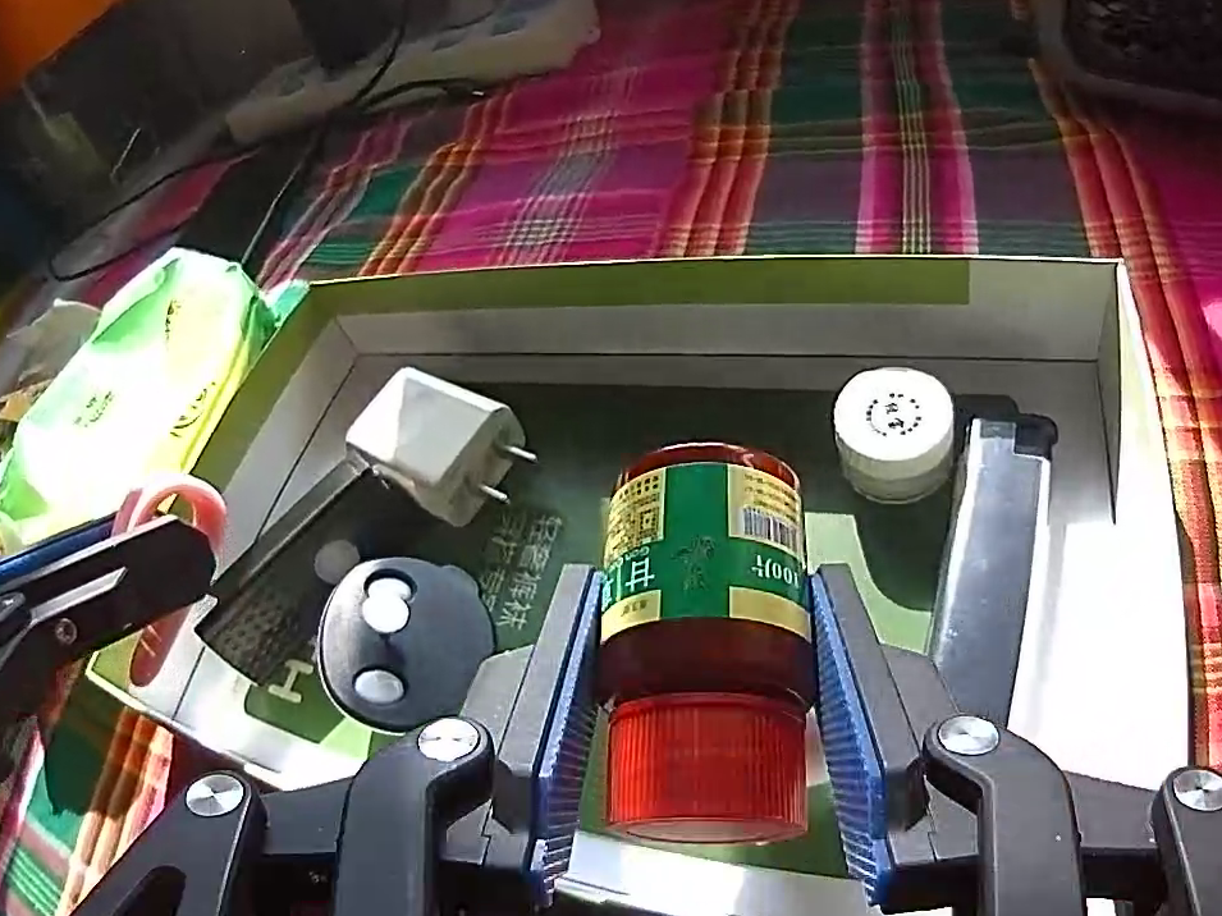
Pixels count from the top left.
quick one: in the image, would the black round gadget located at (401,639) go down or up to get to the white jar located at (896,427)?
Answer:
up
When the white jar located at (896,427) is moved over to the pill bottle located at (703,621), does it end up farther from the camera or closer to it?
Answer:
closer
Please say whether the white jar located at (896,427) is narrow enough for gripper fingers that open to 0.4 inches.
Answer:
no
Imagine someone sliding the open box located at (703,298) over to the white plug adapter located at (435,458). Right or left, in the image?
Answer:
left
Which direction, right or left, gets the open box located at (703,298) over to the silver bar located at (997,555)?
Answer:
right
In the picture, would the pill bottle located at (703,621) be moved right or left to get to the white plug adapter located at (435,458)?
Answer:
left
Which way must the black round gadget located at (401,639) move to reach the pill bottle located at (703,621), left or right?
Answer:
right
